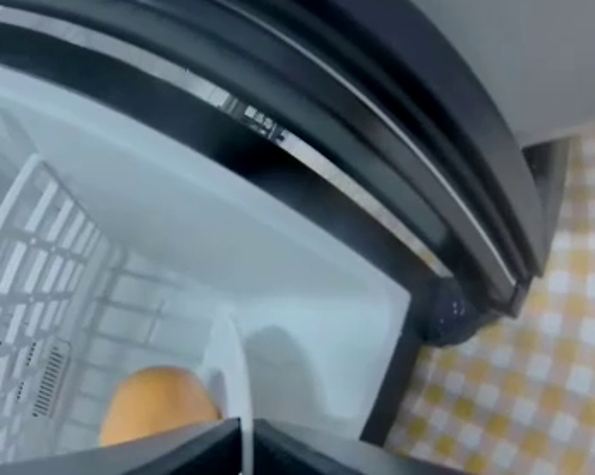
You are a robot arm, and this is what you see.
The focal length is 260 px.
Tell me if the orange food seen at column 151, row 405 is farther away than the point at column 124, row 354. nope
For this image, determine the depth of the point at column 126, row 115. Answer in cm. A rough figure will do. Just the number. 7
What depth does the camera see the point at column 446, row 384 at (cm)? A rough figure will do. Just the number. 12
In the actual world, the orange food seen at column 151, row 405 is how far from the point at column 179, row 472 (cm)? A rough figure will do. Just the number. 7
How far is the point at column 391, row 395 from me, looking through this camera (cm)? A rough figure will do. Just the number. 12
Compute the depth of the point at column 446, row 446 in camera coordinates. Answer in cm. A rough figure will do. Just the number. 10
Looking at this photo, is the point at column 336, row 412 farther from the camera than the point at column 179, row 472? yep
